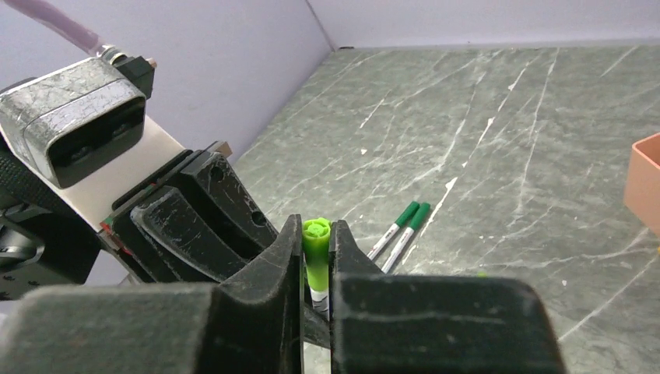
For this image, determine the depth of the spot at pixel <314, 61>. Answer in millimeters. Just the number. 889
What depth does the camera see the spot at pixel <99, 209> at? Answer in millimeters. Just the number. 151
Say which is more distant from the camera: the spot at pixel <225, 202> or the spot at pixel <310, 62>. spot at pixel <310, 62>
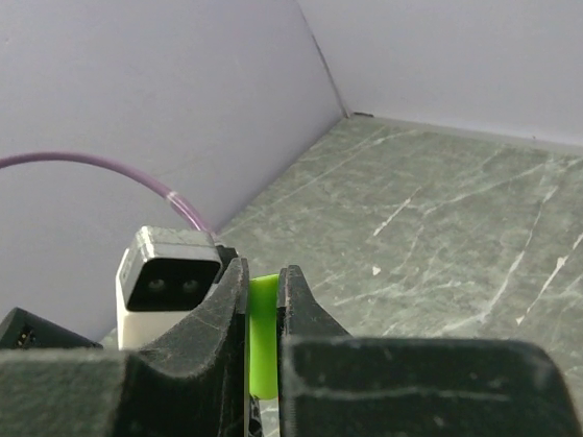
For this image, determine the depth of the spot at pixel <267, 252>. Answer in millimeters. Just the number. 707
What depth does the camera see the spot at pixel <408, 161> at? Answer in millimeters. Just the number. 717
Say which is more distant from the camera: the spot at pixel <136, 71> or the spot at pixel <500, 257>. spot at pixel <136, 71>
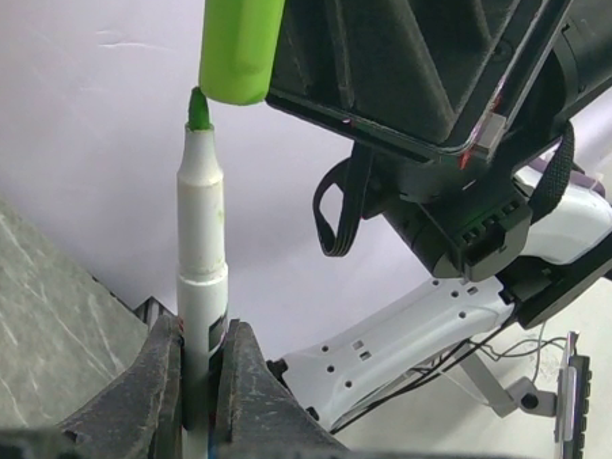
For this image, determine the depth of the spot at pixel <151, 412>. Answer in millimeters. Just the number. 83
What depth does the camera see the spot at pixel <83, 11> at? Answer in millimeters. Just the number. 602
Say which is more distant from the camera: the spot at pixel <324, 371> or the spot at pixel <247, 12>. spot at pixel <324, 371>
